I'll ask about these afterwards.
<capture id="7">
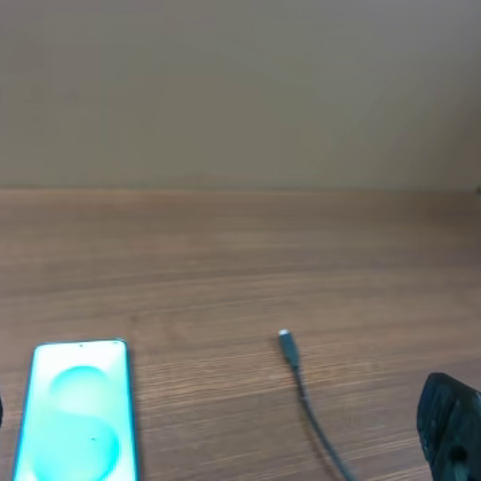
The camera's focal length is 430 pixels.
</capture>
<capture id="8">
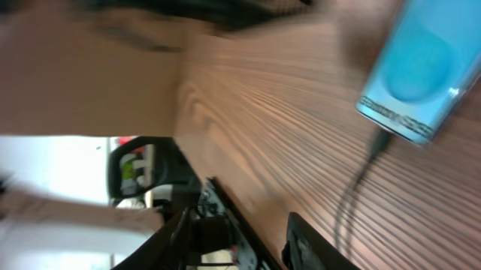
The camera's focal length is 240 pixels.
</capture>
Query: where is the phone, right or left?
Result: Right
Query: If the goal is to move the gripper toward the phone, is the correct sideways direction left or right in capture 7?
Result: Left
